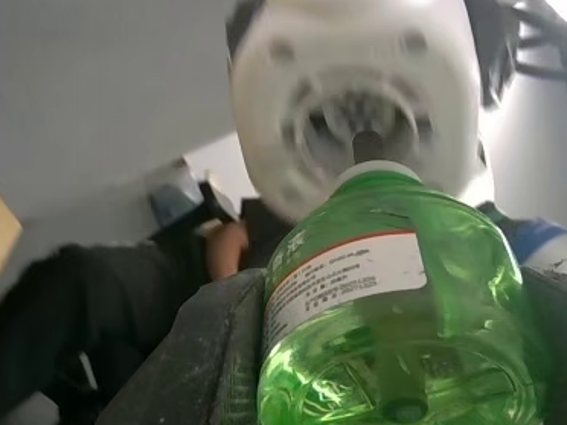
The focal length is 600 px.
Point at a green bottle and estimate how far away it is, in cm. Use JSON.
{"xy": [404, 370], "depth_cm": 8.1}
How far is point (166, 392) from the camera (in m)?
0.07
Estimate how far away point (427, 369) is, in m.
0.08
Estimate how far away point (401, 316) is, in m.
0.08
